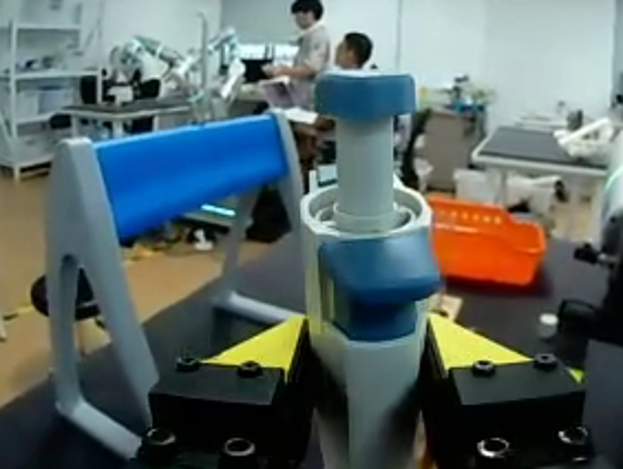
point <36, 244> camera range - 2.60 m.
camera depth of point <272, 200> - 3.16 m.
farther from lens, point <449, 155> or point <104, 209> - Point <449, 155>.
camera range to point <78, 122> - 3.20 m.
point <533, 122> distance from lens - 3.52 m.
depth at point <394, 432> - 0.09 m.
